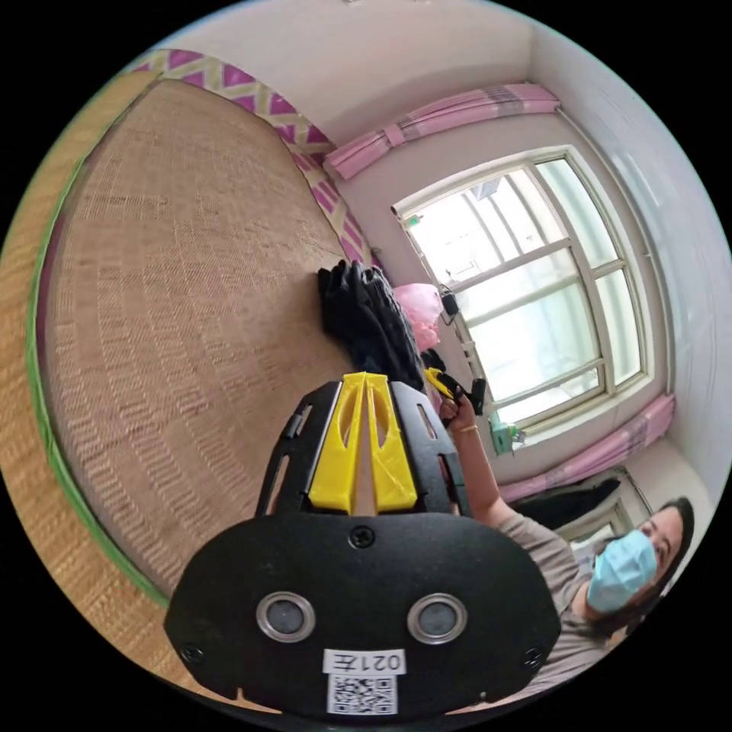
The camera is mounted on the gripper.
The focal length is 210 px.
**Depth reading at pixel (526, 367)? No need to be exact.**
Estimated at 6 ft.

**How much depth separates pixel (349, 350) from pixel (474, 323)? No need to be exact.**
Pixel (474, 323) is farther by 4 ft.

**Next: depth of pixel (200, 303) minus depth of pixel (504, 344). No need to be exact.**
Something like -6 ft.

